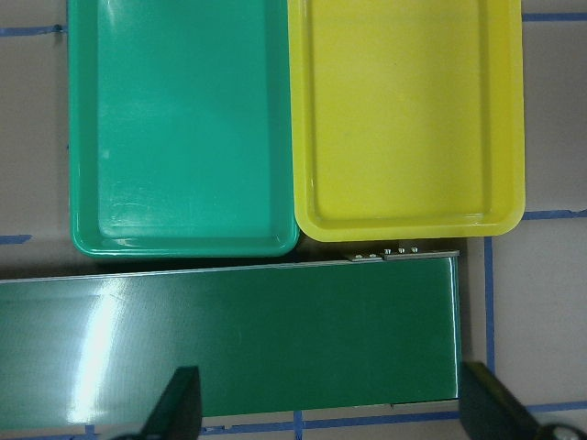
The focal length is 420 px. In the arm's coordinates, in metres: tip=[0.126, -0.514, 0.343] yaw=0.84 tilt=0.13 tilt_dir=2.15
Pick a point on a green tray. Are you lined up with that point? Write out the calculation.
Green tray: at (180, 147)
Where the gripper would land: (299, 286)
Offset right in the picture ≈ -0.135 m
Offset up in the picture ≈ 0.157 m
Picture right, in the arm's axes = (cos(yaw), sin(yaw)) = (cos(0.84), sin(0.84)) = (0.667, 0.745)
Picture up, in the arm's axes = (-sin(yaw), cos(yaw)) = (-0.745, 0.667)
Move = offset right × picture right + offset up × picture up = -0.135 × (0.667, 0.745) + 0.157 × (-0.745, 0.667) = (-0.207, 0.004) m
Goal = tip + move = (0.126, -0.514) + (-0.207, 0.004) = (-0.081, -0.510) m
Length of the move = √((-0.207)² + 0.004²) = 0.207 m
Lined up (within 0.02 m)? 0.207 ≥ 0.02, so no
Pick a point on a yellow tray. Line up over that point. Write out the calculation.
Yellow tray: at (408, 93)
Where the gripper would land: (299, 286)
Offset right in the picture ≈ 0.136 m
Offset up in the picture ≈ 0.220 m
Picture right, in the arm's axes = (cos(yaw), sin(yaw)) = (cos(0.84), sin(0.84)) = (0.667, 0.745)
Picture up, in the arm's axes = (-sin(yaw), cos(yaw)) = (-0.745, 0.667)
Move = offset right × picture right + offset up × picture up = 0.136 × (0.667, 0.745) + 0.220 × (-0.745, 0.667) = (-0.073, 0.248) m
Goal = tip + move = (0.126, -0.514) + (-0.073, 0.248) = (0.053, -0.266) m
Length of the move = √((-0.073)² + 0.248²) = 0.259 m
Lined up to begin with (within 0.02 m)? 0.259 ≥ 0.02, so no
